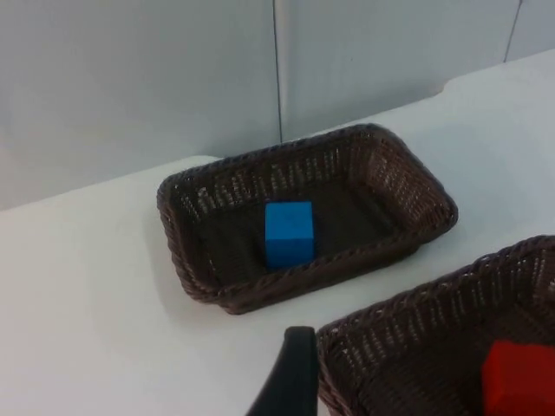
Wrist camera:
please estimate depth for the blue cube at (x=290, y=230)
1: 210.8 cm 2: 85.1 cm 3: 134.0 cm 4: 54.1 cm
4
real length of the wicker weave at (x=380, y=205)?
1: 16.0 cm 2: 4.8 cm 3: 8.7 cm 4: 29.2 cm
4
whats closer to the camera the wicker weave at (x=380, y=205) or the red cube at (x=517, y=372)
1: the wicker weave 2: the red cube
2
